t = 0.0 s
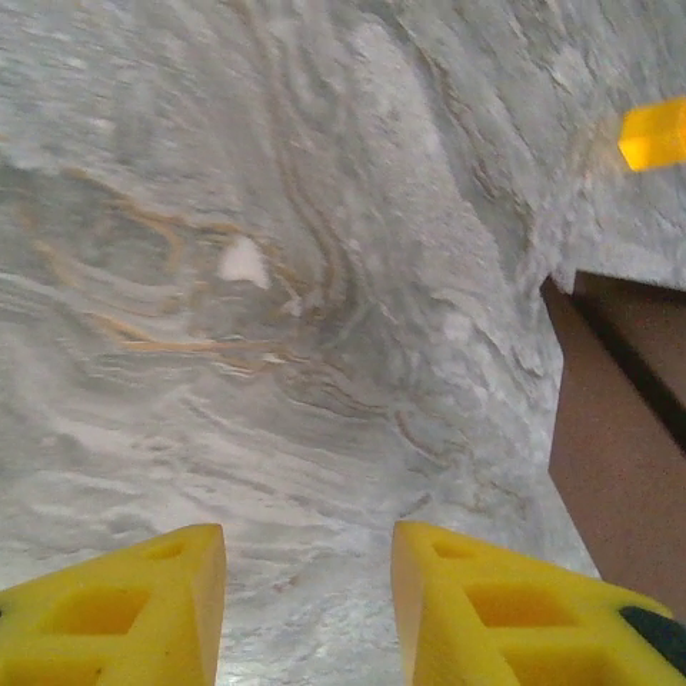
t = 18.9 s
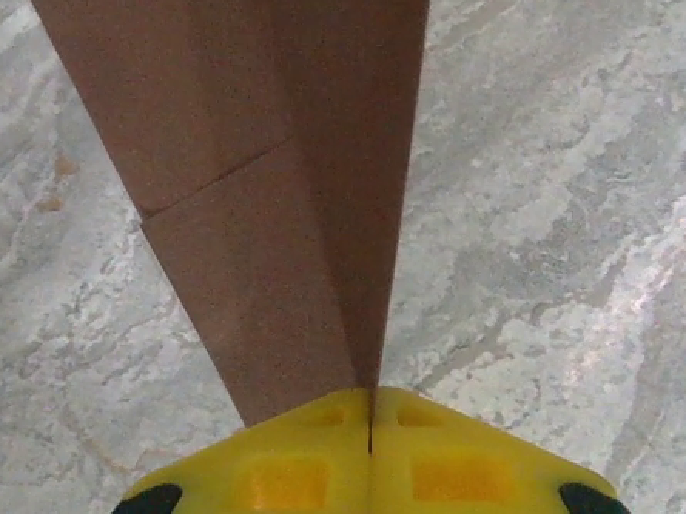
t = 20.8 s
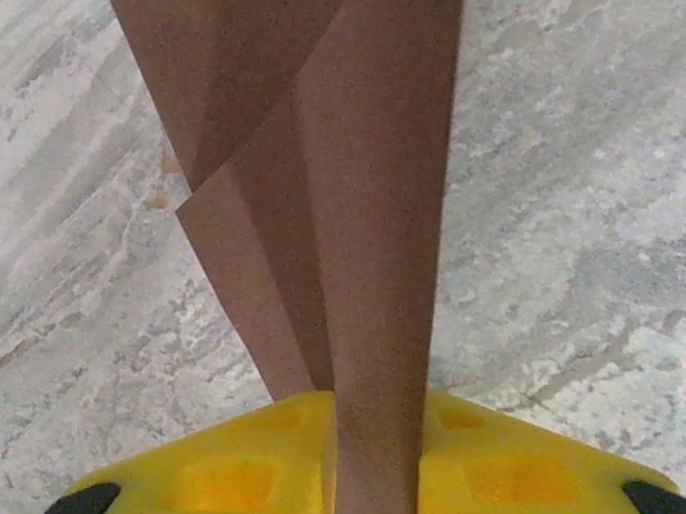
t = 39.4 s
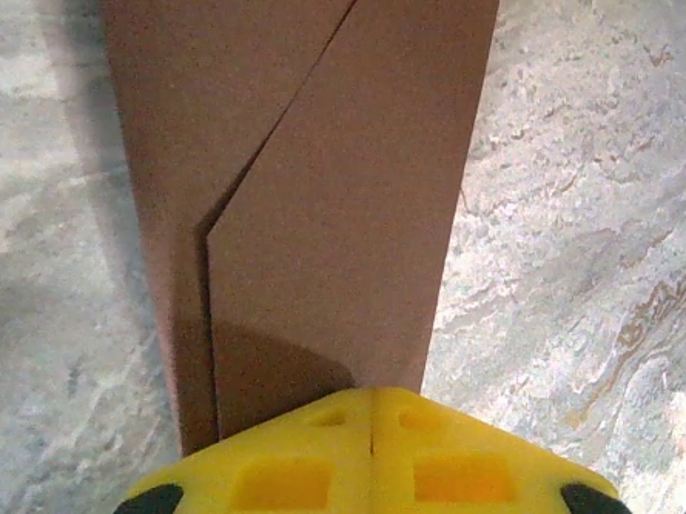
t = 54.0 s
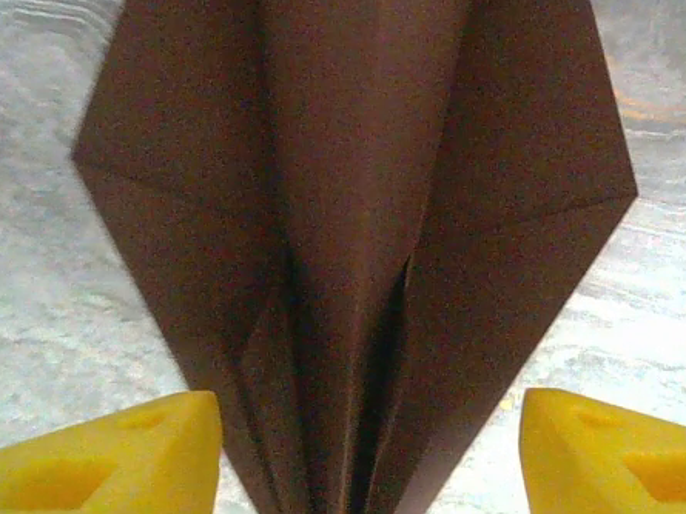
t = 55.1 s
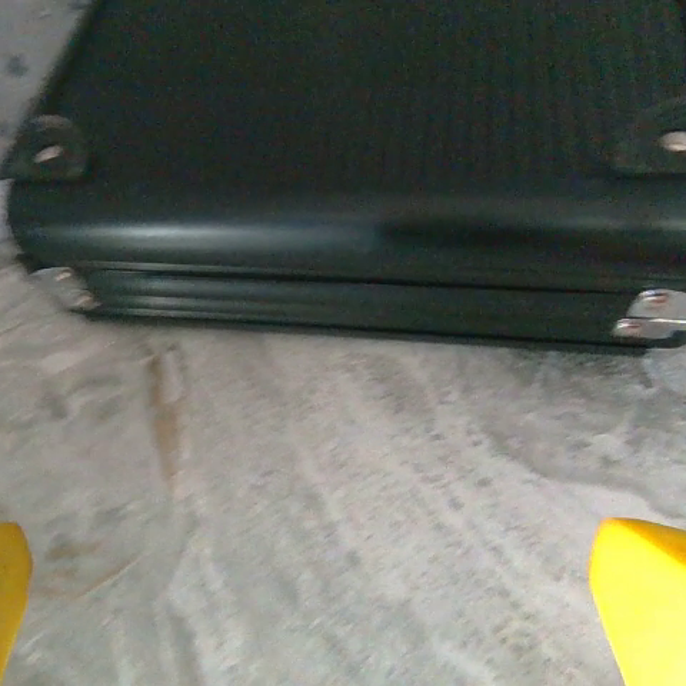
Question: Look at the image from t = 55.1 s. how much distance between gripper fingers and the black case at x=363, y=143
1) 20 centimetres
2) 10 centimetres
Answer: 2)

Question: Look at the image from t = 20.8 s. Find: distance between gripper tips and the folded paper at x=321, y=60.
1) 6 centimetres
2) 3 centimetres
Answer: 1)

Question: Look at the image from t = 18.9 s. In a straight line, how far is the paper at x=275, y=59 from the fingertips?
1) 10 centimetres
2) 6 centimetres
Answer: 2)

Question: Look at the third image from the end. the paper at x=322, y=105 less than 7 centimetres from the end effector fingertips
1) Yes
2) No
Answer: 1)

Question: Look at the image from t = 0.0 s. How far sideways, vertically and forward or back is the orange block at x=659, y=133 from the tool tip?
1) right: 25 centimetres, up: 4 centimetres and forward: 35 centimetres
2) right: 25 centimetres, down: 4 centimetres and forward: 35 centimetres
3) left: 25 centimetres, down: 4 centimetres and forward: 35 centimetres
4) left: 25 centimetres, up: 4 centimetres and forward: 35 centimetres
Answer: 1)

